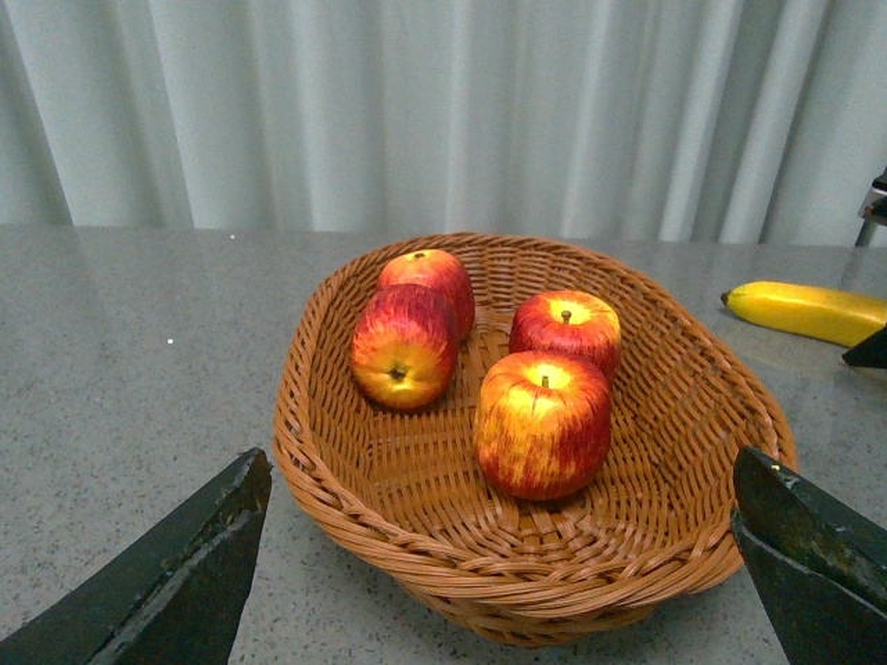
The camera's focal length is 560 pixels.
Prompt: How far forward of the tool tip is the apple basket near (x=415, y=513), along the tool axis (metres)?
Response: Roughly 0.112 metres ahead of the tips.

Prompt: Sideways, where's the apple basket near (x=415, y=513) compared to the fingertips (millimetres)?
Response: From here, 22 millimetres to the left.

